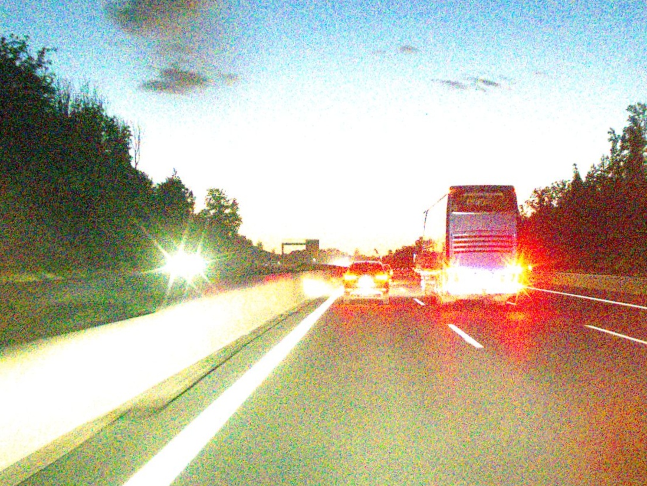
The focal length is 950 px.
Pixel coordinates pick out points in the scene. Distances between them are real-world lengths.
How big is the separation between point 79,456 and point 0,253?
2557 inches

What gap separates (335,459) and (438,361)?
756 cm

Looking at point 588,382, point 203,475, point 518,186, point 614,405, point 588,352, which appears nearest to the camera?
point 203,475

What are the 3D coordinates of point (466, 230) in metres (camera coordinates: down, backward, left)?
(-0.41, -30.91, -4.67)

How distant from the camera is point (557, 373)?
1343cm

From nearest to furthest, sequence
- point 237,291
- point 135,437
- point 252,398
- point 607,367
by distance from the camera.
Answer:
point 135,437
point 252,398
point 607,367
point 237,291

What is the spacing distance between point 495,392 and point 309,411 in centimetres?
269

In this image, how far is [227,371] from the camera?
44.6 feet

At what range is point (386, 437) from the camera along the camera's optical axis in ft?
27.6

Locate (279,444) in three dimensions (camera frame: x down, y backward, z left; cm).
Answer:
(164, -818, 38)

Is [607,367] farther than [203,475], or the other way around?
[607,367]

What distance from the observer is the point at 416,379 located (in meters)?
12.7

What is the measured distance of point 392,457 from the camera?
24.9 feet

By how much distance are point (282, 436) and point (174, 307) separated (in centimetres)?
639

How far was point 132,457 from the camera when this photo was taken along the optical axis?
7603 mm

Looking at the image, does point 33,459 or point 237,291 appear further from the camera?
point 237,291

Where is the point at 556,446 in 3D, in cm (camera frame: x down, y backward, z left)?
(165, -795, -198)

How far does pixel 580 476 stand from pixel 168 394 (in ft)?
20.2

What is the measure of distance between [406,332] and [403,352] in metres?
4.50

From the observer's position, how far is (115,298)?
1651cm

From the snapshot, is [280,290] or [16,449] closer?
[16,449]

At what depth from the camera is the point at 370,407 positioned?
10.3 m

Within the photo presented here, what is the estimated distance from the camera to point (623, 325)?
23.5m
